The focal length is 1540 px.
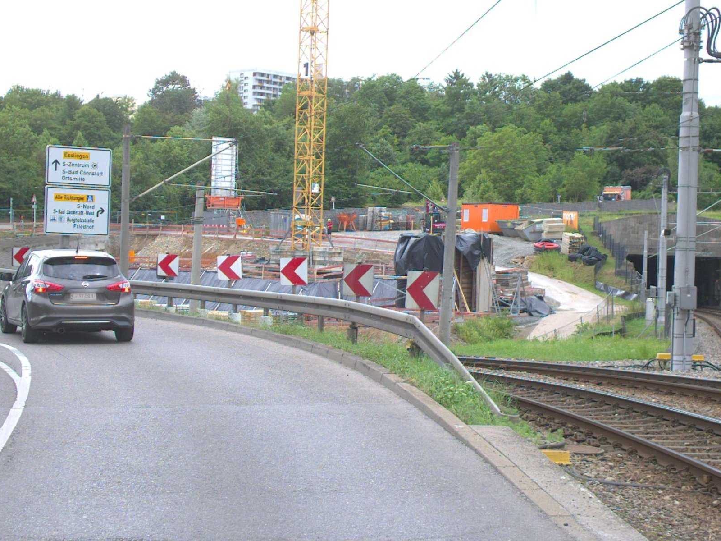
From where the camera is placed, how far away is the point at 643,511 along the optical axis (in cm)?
1111

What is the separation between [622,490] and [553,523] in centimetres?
276

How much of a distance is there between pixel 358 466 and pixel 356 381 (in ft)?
24.5

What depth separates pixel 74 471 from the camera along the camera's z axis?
1153 cm

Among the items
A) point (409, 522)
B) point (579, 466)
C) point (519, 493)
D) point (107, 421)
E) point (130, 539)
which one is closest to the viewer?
point (130, 539)

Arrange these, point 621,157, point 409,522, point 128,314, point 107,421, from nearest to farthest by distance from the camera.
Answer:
point 409,522 → point 107,421 → point 128,314 → point 621,157

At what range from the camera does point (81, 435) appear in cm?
1380

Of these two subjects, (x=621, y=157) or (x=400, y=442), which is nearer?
(x=400, y=442)

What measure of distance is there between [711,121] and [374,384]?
1623cm

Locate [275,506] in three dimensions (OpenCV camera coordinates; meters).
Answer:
(-0.55, 1.52, 10.00)

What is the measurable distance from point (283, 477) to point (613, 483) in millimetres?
2987

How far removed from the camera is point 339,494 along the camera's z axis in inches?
414

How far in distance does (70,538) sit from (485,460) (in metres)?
4.37

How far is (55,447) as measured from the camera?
42.6 ft

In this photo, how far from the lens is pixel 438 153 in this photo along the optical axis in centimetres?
3140

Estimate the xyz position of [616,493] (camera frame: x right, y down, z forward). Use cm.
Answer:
(198, 172, 1195)

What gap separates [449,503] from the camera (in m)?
10.2

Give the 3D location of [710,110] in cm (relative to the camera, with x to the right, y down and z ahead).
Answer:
(747, -339, 3295)

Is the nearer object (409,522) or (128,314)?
(409,522)

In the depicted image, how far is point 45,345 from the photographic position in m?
24.5

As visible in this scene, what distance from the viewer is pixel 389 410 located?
16231 millimetres

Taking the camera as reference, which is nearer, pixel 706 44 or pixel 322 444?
pixel 322 444

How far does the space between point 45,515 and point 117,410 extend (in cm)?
632
